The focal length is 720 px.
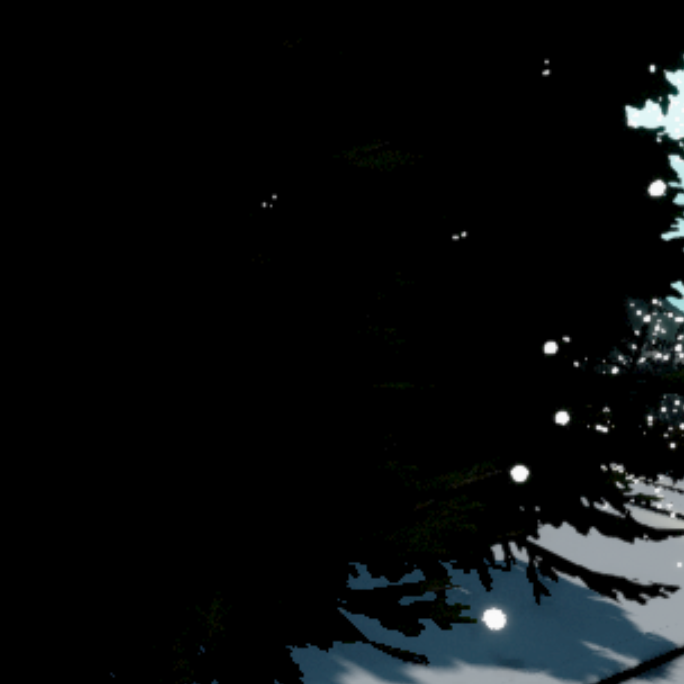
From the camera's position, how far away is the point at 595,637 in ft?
27.6

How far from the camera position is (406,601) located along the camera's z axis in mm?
7827

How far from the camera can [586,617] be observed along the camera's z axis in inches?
364

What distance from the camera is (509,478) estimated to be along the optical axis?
31.6 feet

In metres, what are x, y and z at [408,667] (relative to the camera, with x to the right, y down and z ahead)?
(0.56, 2.80, 5.90)

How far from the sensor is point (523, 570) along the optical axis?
441 inches

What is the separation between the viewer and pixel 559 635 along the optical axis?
318 inches

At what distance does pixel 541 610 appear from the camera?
9.00m

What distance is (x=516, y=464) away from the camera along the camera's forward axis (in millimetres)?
7979

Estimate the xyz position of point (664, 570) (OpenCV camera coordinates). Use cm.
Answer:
(618, 461, 1461)

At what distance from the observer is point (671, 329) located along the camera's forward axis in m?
81.1
